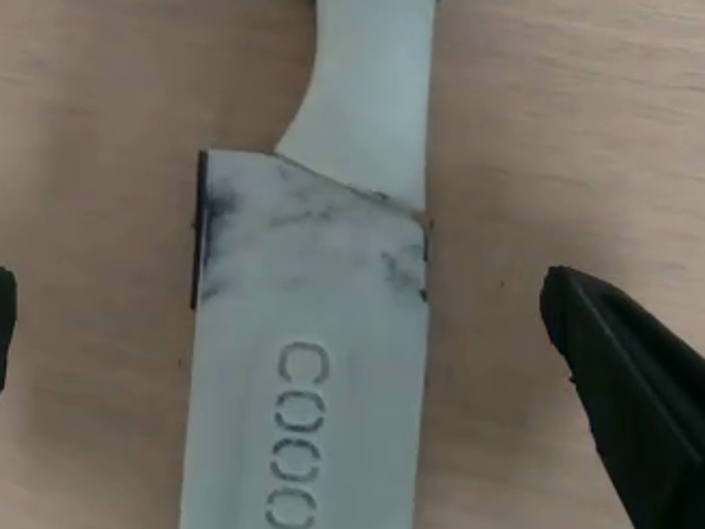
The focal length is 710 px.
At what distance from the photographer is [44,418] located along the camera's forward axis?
0.475 feet

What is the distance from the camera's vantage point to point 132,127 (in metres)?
0.159

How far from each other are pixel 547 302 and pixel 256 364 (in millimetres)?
56

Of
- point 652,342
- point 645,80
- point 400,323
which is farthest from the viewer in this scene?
point 645,80

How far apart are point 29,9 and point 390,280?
4.28 inches

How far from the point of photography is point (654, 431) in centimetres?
9.8

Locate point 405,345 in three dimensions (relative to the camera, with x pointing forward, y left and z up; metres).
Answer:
(0.138, -0.009, -0.016)

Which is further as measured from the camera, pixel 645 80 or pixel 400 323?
pixel 645 80

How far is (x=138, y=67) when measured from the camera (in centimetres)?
16.2

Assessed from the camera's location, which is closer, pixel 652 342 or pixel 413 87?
pixel 652 342

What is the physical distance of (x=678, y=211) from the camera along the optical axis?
17.4cm

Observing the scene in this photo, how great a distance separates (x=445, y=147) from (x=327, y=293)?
0.053 metres

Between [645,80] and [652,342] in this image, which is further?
[645,80]

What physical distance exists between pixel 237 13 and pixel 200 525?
0.382 feet

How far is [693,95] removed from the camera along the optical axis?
0.179 meters

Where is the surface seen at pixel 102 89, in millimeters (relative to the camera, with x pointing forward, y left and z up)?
(160, 59, 42)

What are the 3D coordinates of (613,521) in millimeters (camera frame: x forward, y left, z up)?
(159, -55, -56)

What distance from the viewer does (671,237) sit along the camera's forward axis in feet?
0.565

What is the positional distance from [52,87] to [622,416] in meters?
0.136

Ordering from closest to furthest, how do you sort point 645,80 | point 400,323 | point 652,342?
point 652,342, point 400,323, point 645,80

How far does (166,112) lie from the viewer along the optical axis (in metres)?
0.161

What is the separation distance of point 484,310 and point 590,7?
7.7 centimetres

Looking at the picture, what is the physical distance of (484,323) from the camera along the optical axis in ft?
0.533
